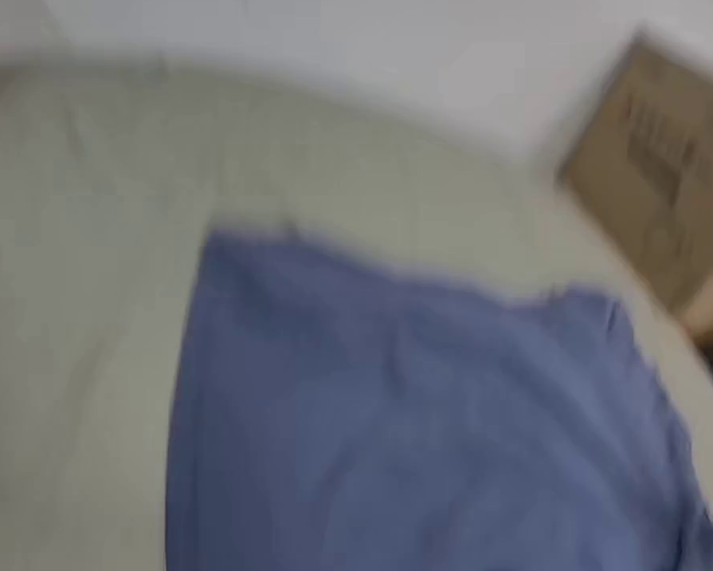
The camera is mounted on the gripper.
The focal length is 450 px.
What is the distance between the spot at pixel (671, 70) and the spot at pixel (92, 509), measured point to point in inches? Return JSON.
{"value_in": 53.0}

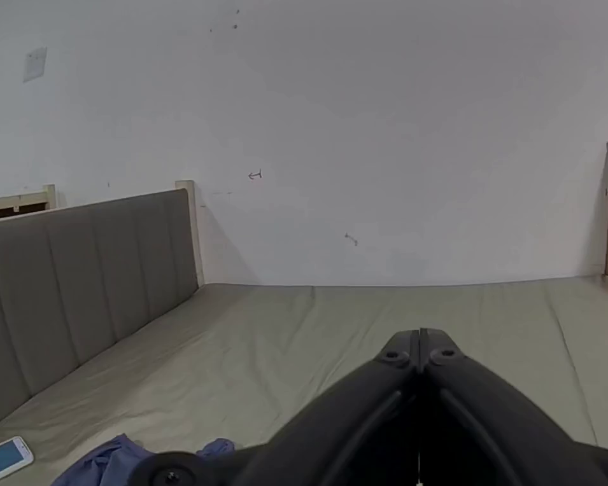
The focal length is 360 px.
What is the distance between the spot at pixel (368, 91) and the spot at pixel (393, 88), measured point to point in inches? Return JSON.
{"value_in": 3.2}

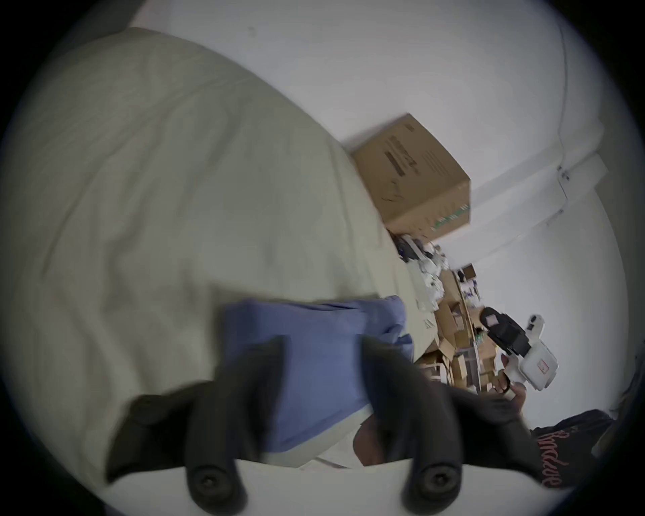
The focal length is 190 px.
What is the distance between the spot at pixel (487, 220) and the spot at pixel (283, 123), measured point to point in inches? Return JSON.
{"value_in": 121.9}

